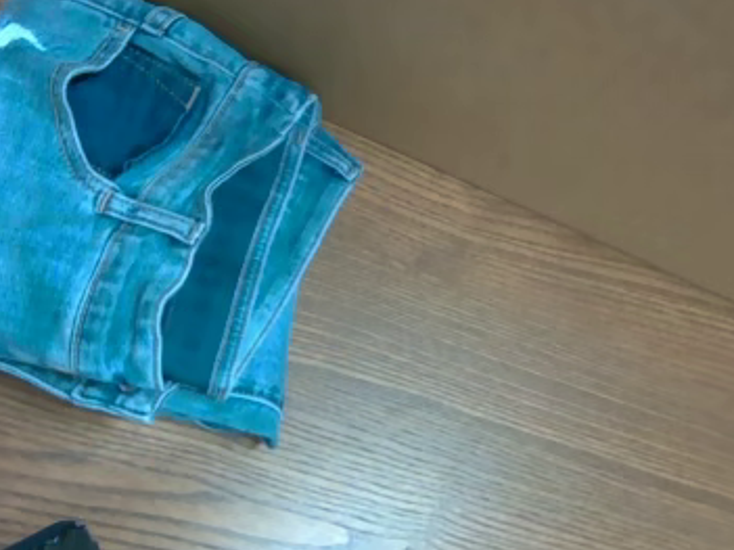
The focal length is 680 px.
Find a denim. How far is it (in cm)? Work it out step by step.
Pixel: (122, 180)
Edges: (50, 391), (181, 15)
Size in the image = sqrt((181 - 50)^2 + (391 - 15)^2) = 398 px
Actual size: about 19.9 cm
Distance from the camera = focal length * actual size / size in the image = 680 * 19.9 / 398 = 34.0 cm
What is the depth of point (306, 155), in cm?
38.3
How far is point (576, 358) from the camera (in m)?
0.487
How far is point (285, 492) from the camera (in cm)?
38.2
